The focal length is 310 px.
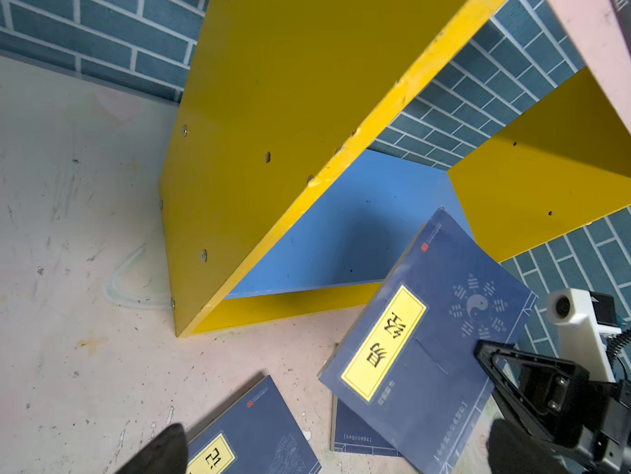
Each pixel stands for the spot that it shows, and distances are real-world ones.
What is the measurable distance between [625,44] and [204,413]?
0.42 meters

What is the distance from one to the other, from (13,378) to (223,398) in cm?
18.9

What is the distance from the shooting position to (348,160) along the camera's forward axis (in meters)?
0.14

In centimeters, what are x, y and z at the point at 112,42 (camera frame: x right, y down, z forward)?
(-26.6, -23.9, 44.5)

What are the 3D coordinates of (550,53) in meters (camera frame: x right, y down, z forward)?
(0.470, -0.339, 0.605)

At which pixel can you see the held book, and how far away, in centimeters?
[423, 351], 24.7 centimeters

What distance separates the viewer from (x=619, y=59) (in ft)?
0.41

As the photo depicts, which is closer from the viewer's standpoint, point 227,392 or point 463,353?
point 463,353

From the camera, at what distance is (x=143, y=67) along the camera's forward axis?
0.48 meters

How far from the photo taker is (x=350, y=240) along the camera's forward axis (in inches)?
15.05

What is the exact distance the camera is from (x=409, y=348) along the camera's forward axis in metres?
0.25

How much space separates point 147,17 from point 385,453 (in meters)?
0.64

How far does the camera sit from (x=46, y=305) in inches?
12.70

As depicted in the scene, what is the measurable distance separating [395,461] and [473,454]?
0.665ft

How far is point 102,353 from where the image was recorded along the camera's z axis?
1.076 ft

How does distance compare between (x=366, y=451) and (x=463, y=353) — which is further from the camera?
(x=366, y=451)

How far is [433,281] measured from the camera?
0.863ft

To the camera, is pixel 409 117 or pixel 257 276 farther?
pixel 409 117
